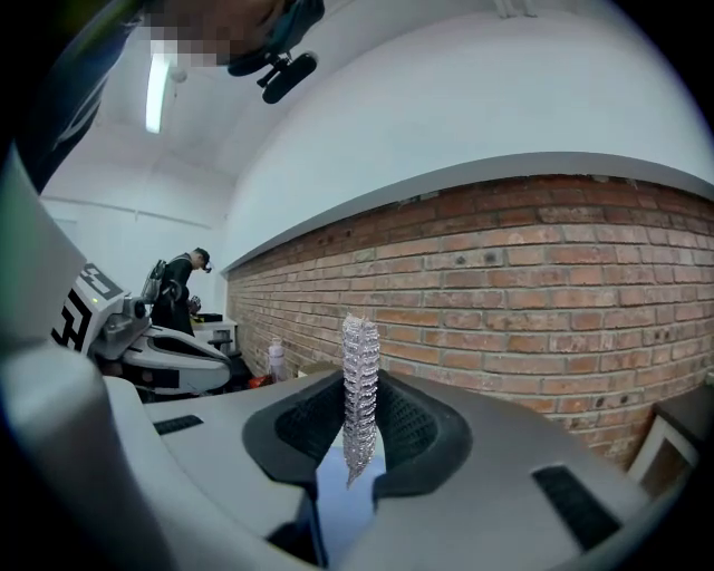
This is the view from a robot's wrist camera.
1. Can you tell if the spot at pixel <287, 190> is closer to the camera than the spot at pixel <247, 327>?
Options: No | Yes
Yes
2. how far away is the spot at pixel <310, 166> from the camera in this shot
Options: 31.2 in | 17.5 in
31.2 in
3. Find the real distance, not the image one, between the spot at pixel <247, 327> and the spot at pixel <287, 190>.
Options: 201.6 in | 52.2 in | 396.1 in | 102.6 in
52.2 in
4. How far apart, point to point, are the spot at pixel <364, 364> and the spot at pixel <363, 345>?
0.4 in
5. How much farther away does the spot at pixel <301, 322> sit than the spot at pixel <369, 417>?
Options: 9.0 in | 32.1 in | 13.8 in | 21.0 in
32.1 in
